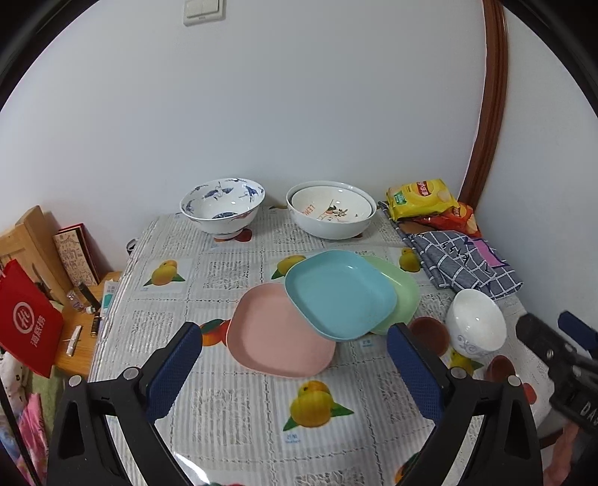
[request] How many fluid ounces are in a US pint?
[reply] There are 16 US fluid ounces in a US pint.
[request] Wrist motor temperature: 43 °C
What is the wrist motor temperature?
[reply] 43 °C
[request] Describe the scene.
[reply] A table with a printed cloth stands against a pale wall, holding plates, bowls, cups and snack packets. Dark gripper fingers with blue pads reach in from the bottom. Other belongings sit on a wooden surface to the left.
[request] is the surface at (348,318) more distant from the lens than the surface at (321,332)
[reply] yes
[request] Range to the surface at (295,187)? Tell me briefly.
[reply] The camera sees the surface at (295,187) at a depth of 514 millimeters.
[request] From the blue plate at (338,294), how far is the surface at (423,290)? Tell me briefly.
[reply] The distance from the blue plate at (338,294) to the surface at (423,290) is 184 millimeters.
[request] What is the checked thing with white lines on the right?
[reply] It is a folded dark cloth with a white line pattern.
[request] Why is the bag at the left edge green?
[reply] The bag at the left edge is actually red, with white markings.
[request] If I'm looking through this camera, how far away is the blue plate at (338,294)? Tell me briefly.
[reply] The blue plate at (338,294) appears at a camera distance of 328 millimeters.
